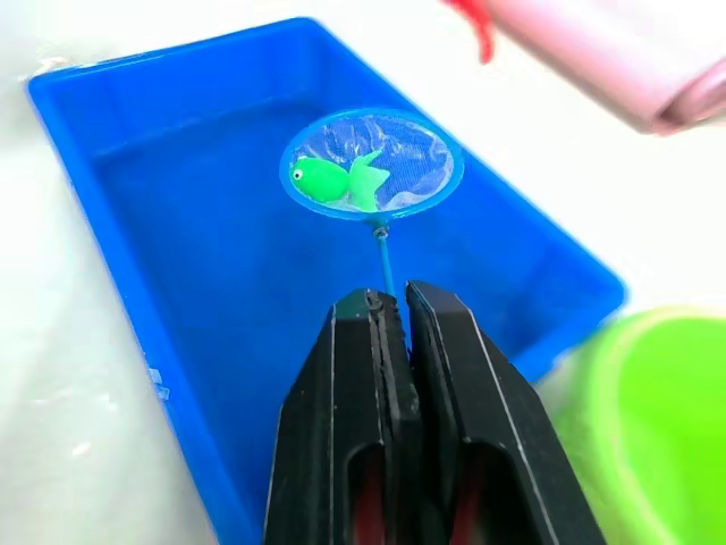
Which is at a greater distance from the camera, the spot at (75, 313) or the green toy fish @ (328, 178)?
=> spot at (75, 313)
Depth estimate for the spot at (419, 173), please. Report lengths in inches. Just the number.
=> 7
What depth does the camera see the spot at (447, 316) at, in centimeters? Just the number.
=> 7
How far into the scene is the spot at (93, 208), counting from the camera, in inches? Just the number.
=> 8
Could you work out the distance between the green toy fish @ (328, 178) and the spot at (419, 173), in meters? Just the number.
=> 0.04
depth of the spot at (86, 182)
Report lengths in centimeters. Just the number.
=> 21
